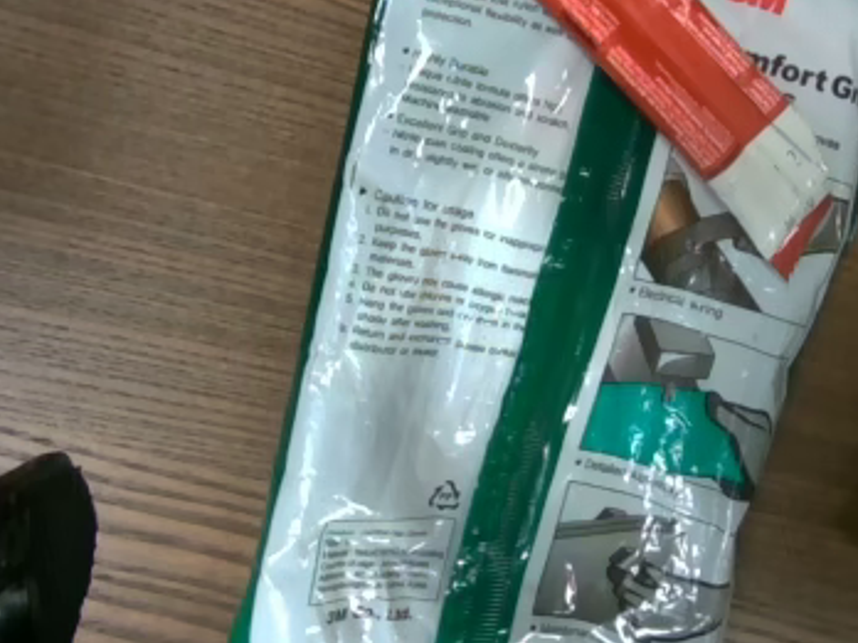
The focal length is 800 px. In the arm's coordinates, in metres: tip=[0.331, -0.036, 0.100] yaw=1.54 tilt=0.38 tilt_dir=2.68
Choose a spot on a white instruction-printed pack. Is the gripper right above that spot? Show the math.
White instruction-printed pack: pixel (560, 323)
Going straight down, the gripper lands at: (471, 307)
Gap right in the image ≈ 0.022 m
Gap up in the image ≈ -0.005 m
Image right, in the arm's axes = (cos(yaw), sin(yaw)) = (cos(1.54), sin(1.54)) = (0.031, 1.000)
Image up, in the arm's axes = (-sin(yaw), cos(yaw)) = (-1.000, 0.031)
Move = gap right × image right + gap up × image up = 0.022 × (0.031, 1.000) + (-0.005) × (-1.000, 0.031) = (0.006, 0.022) m
New position = tip + move = (0.331, -0.036) + (0.006, 0.022) = (0.337, -0.014) m
Distance to move = √(0.006² + 0.022²) = 0.023 m
Lined up (within 0.02 m)? 0.023 ≥ 0.02, so no
